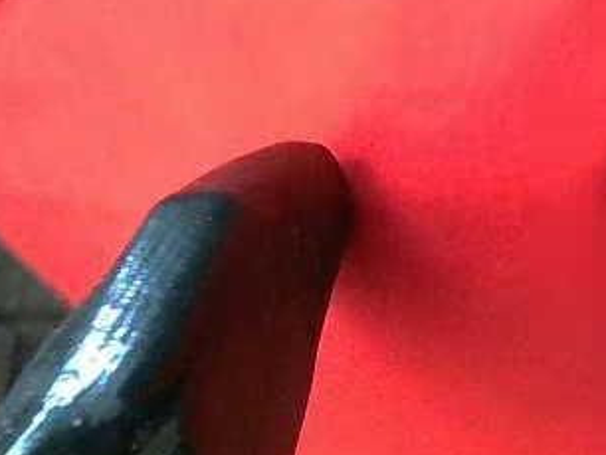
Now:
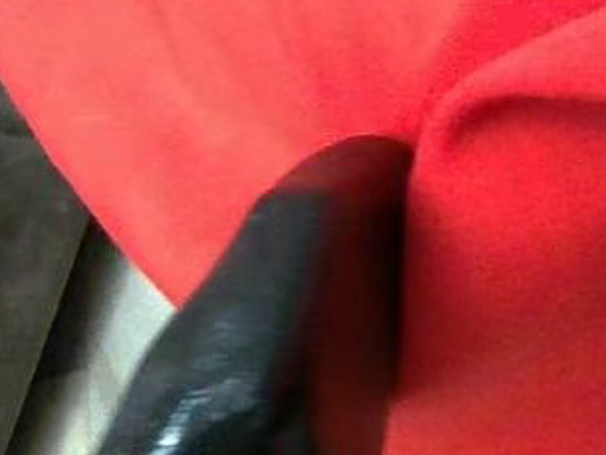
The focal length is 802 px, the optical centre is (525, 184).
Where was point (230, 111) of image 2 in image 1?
hidden
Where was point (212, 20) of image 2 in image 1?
hidden
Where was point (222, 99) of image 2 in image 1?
hidden
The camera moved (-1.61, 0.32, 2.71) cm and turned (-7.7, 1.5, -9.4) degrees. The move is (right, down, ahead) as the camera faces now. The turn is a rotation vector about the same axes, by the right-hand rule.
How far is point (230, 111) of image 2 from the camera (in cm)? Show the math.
Match in image 1: hidden, so can't triangulate
Depth by eye ≈ 11.8 cm
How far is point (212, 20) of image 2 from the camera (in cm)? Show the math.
Match in image 1: hidden, so can't triangulate
Depth by eye ≈ 12.2 cm
